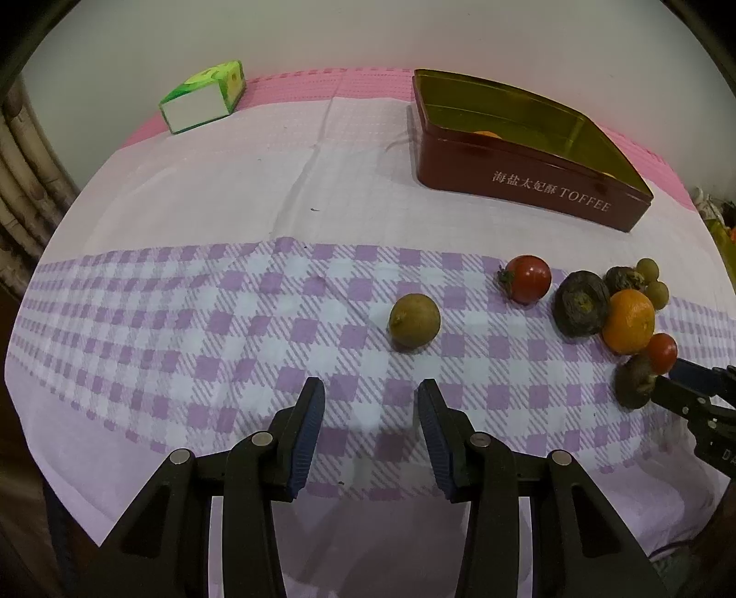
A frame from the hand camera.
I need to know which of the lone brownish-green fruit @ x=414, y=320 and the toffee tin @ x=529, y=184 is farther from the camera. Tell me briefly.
That's the toffee tin.
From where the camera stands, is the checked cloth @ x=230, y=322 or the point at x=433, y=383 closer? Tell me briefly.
The point at x=433, y=383.
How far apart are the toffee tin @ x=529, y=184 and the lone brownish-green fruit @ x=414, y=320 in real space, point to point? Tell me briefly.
About 150 mm, straight-line.
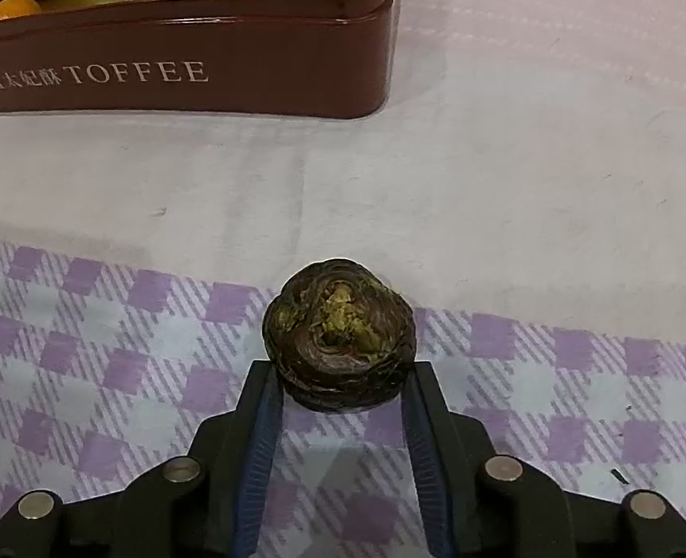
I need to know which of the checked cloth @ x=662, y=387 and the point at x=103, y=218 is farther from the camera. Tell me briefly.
That's the point at x=103, y=218.
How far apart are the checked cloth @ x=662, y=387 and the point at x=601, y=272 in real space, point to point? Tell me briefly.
About 43 mm, straight-line.
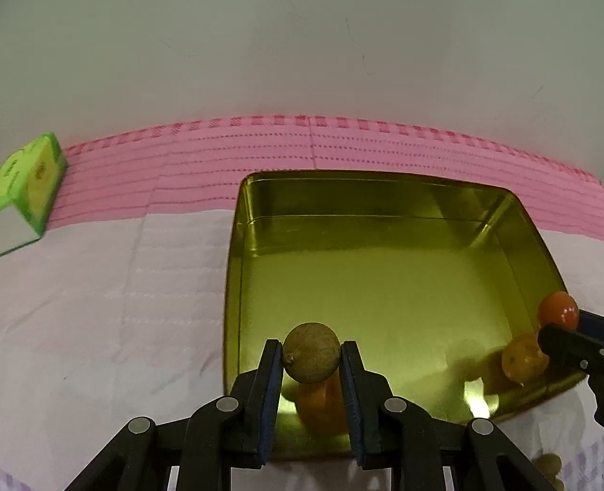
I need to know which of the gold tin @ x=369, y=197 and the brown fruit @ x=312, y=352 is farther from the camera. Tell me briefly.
That's the gold tin.
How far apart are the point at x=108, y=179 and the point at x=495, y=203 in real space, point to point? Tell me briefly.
About 397 mm, straight-line.
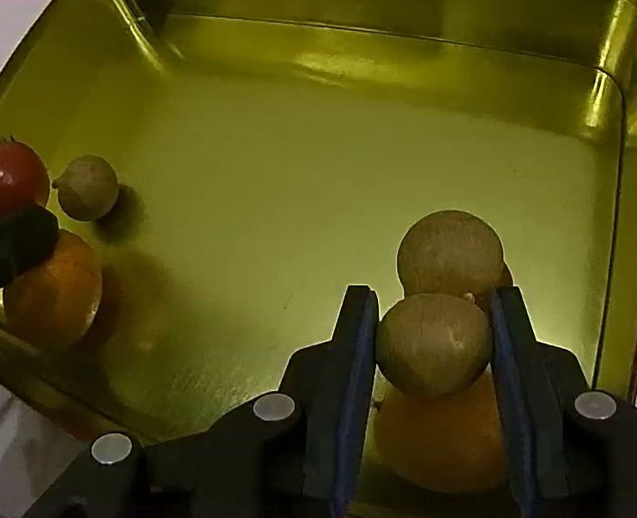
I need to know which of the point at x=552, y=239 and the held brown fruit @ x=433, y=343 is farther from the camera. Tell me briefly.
That's the point at x=552, y=239.
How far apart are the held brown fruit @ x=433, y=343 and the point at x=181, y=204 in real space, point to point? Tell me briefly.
About 129 mm, straight-line.
